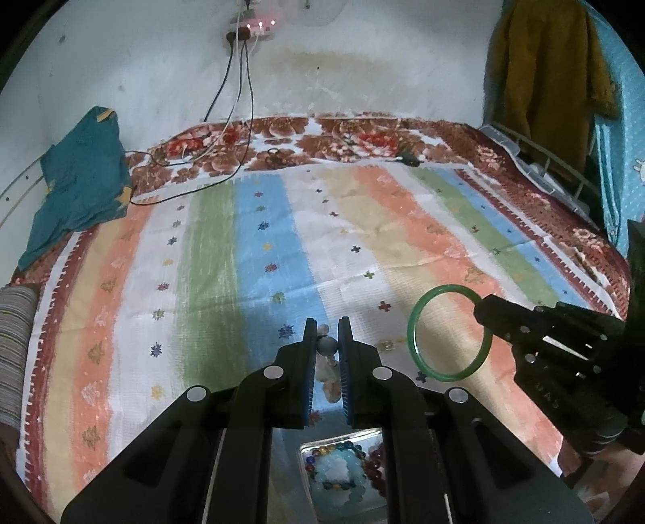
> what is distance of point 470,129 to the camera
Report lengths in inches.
35.4
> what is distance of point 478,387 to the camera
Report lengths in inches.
9.9
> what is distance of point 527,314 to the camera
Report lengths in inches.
5.1
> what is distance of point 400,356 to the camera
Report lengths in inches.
11.5
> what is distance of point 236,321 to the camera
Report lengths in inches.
12.5
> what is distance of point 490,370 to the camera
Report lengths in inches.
10.6
